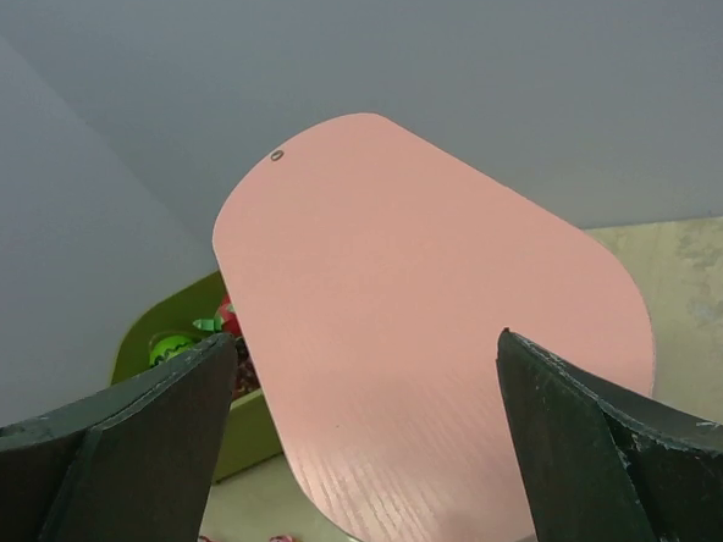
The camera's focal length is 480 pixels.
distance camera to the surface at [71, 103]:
844 millimetres
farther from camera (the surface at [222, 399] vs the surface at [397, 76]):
The surface at [397, 76]
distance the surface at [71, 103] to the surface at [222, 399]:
913 millimetres
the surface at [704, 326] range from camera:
528 millimetres
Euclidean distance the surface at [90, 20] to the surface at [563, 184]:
706 millimetres
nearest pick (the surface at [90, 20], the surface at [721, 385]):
The surface at [721, 385]
